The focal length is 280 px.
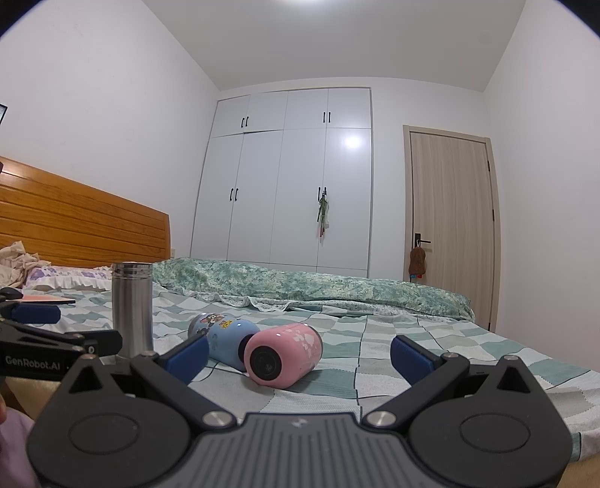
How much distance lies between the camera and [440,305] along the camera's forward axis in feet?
3.54

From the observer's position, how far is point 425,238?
2.22m

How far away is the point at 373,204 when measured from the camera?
2.32 m

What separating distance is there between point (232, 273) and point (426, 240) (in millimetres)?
1651

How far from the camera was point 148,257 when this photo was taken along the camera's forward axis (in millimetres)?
1949

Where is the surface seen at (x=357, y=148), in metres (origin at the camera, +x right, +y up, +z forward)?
(0.513, 1.124, 2.380)

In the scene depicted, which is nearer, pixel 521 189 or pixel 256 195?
pixel 521 189

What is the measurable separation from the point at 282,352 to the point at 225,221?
2.45m

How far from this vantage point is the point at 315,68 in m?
2.37

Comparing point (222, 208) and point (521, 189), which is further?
point (222, 208)

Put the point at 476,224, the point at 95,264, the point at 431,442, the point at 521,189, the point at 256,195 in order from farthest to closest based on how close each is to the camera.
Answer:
the point at 256,195
the point at 476,224
the point at 521,189
the point at 95,264
the point at 431,442

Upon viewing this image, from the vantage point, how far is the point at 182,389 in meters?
0.07

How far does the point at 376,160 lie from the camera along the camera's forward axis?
234.0 cm

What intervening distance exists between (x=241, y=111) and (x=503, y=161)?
2.74 meters

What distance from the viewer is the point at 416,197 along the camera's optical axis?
2.25 metres

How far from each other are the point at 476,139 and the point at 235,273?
253.6 cm

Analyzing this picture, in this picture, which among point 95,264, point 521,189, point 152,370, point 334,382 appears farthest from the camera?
point 521,189

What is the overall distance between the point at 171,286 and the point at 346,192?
169.5cm

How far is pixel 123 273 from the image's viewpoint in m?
0.32

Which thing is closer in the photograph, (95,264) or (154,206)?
(95,264)

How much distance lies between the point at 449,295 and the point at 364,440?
128.5 cm

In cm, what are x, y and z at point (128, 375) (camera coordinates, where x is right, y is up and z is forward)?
(-5.9, -3.6, 7.7)

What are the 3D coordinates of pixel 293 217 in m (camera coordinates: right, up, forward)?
(-0.084, 0.467, 2.463)
